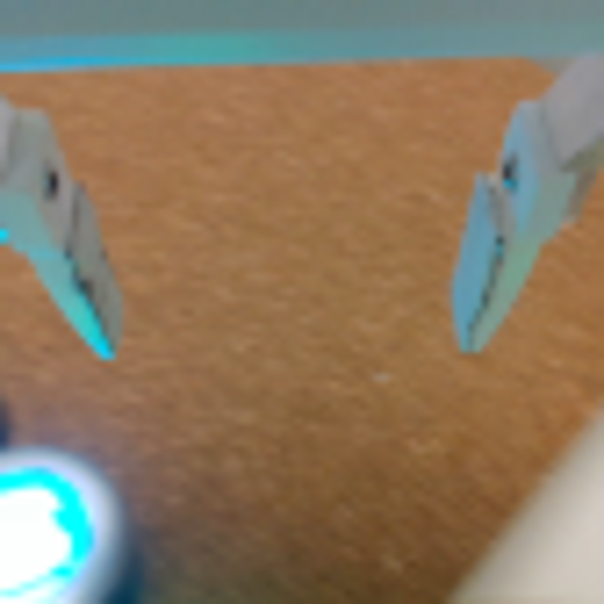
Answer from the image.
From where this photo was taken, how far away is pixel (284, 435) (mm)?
305 millimetres
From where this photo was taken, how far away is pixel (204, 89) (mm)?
426 millimetres
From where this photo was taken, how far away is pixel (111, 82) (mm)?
426 millimetres
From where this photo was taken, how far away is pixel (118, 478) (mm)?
291 millimetres
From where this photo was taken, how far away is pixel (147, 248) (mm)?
358 millimetres
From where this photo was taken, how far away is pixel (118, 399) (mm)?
310 millimetres
